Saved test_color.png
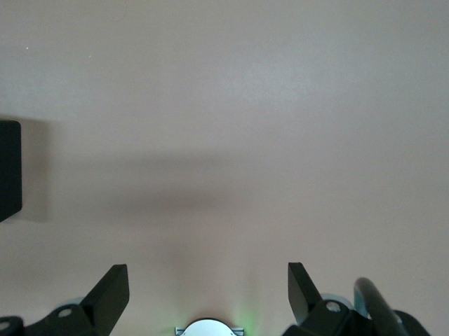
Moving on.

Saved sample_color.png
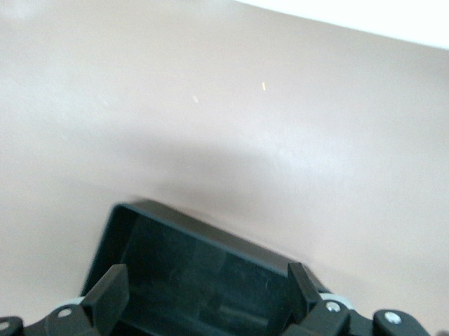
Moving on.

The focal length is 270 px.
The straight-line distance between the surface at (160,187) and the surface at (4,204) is 29.9 centimeters.
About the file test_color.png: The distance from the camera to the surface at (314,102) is 60.2 centimeters.
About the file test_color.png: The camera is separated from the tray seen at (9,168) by 60.3 centimeters.
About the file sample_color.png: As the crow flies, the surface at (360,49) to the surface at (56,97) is 51.8 centimeters.
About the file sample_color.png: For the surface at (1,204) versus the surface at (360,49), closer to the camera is the surface at (360,49).
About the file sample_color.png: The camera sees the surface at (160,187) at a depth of 46.7 centimeters.
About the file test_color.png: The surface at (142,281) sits 70.8 centimeters from the camera.
